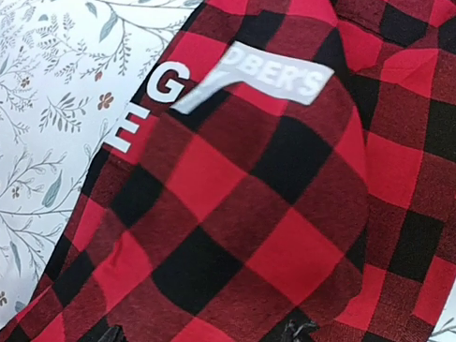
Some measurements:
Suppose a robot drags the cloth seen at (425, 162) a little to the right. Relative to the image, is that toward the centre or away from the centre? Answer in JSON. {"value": "away from the centre"}
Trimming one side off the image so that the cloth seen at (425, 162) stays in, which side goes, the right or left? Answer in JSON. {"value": "left"}
